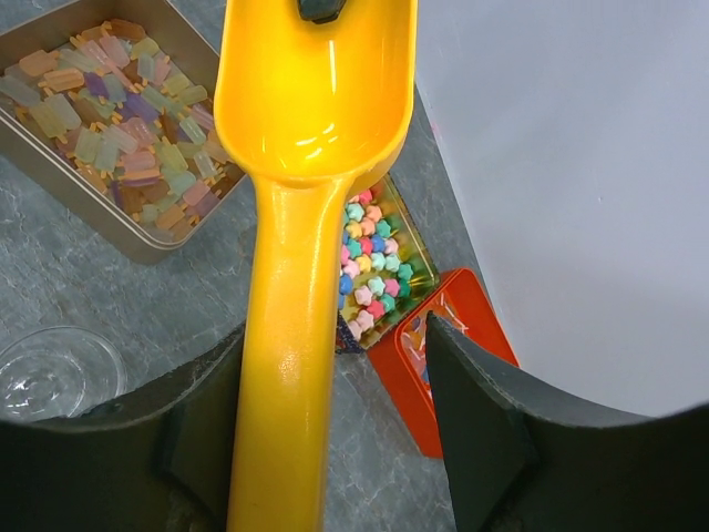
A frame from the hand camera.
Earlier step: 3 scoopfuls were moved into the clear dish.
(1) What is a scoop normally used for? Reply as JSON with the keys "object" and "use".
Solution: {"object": "scoop", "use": "picking up and transferring loose items or material"}
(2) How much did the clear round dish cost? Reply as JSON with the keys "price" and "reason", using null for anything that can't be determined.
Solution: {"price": null, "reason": "The price can't be told from the photo."}
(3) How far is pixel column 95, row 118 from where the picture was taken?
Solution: about 36.5 centimeters
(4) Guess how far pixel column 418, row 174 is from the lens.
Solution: about 65.7 centimeters
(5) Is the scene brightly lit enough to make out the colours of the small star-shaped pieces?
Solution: Yes, it's well lit
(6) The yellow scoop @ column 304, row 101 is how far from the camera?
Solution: about 15.0 centimeters
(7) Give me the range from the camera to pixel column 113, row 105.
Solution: about 37.7 centimeters
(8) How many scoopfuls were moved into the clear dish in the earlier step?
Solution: 3 scoopfuls
